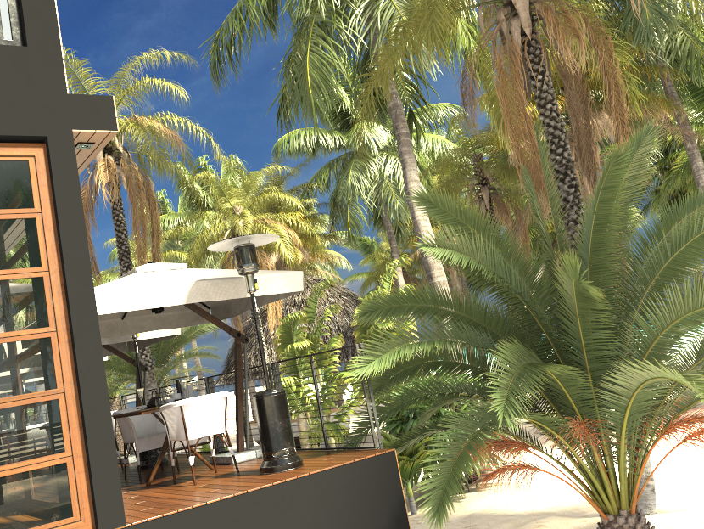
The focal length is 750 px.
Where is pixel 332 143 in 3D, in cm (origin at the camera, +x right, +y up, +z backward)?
(-86, 523, -3226)

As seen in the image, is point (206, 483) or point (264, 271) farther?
point (264, 271)

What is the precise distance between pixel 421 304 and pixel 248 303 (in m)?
2.10

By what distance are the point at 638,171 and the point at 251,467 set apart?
16.4 feet

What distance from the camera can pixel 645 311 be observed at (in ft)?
23.0

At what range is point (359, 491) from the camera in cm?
659

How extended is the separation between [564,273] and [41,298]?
4363 mm

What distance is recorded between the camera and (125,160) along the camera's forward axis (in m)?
21.9

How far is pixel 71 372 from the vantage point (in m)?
5.47

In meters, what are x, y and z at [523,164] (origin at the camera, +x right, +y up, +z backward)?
(2.25, 1.32, -9.89)

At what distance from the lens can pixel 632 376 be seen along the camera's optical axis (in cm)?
670

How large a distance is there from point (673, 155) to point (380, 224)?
12987 mm

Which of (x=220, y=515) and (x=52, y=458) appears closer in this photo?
(x=52, y=458)

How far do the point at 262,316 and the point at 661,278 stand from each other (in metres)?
20.3

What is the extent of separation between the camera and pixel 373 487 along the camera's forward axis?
6.68 meters

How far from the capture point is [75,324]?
5488 millimetres

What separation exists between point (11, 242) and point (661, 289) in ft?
19.1

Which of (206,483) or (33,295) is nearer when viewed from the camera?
(33,295)

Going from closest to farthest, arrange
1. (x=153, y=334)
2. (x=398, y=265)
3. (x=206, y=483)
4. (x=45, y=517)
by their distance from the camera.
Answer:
(x=45, y=517) → (x=206, y=483) → (x=153, y=334) → (x=398, y=265)

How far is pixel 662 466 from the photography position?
44.8 ft

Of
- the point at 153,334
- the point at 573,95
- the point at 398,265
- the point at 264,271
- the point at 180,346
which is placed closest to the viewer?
the point at 264,271

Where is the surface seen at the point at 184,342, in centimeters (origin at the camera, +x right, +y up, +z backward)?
(-483, -225, -2165)

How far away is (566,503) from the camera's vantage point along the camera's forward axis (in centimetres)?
1121
